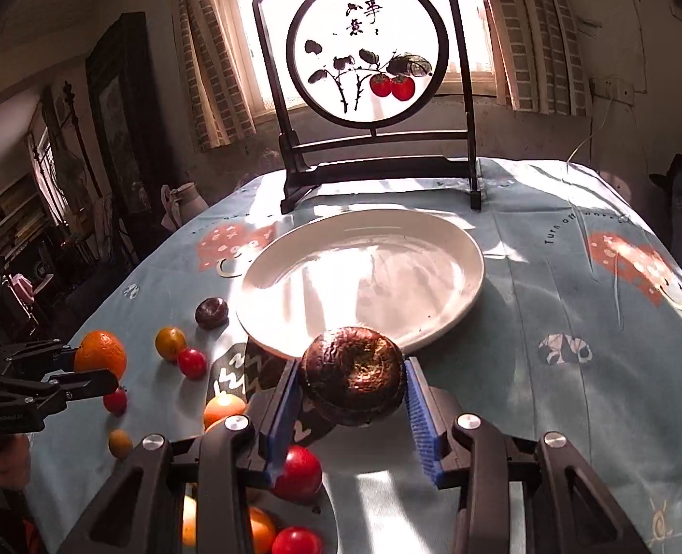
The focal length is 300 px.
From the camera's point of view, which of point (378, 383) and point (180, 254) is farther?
point (180, 254)

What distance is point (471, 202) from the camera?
1.412 ft

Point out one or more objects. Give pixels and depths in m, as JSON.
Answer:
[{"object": "black-framed round painted screen", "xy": [372, 57], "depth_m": 0.393}, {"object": "dimpled crown", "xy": [351, 376], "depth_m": 0.105}]

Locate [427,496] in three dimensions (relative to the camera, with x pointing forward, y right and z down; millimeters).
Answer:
(139, 52, 133)

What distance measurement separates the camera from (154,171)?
135.3 centimetres

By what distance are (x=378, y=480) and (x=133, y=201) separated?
1972 mm

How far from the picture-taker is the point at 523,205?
0.386 meters

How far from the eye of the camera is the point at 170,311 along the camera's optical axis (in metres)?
0.364

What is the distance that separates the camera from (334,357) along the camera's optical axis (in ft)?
0.359

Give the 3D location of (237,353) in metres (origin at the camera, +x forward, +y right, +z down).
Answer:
(0.280, -0.104, 0.075)

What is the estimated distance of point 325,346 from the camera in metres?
0.114

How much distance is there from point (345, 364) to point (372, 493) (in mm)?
113

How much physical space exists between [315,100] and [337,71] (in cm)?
7.8

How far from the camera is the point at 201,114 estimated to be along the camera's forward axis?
0.999 m

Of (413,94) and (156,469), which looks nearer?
(156,469)

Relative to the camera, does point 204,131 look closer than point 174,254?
No

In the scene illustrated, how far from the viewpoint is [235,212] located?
23.63 inches
